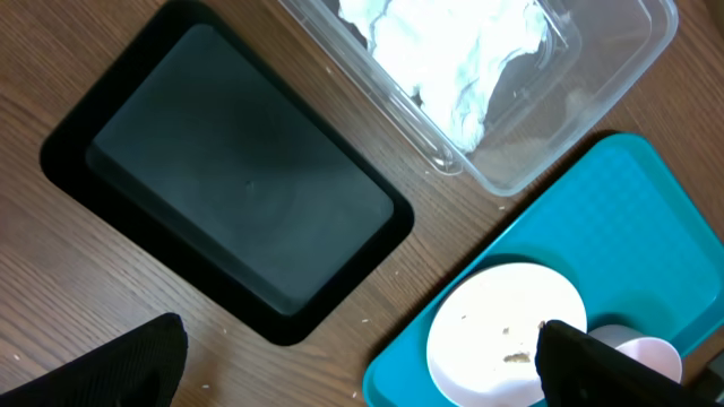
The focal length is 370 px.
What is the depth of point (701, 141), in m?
0.408
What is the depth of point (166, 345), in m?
0.086
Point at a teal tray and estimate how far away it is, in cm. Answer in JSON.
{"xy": [614, 230], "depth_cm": 41.5}
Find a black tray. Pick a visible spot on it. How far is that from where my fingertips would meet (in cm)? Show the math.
Where the fingertips would meet: pixel (360, 334), depth ≈ 9.5 cm
Black tray: pixel (192, 152), depth ≈ 33.3 cm
Ahead = object depth - fingertip depth = 33.3 - 9.5 = 23.8 cm
Right of the fingertips ≈ -15.5 cm
Down from the fingertips ≈ -8.2 cm
Distance = sqrt(ahead^2 + right^2 + down^2) = sqrt(23.8^2 + (-15.5)^2 + (-8.2)^2) = 29.6 cm
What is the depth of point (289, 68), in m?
0.328
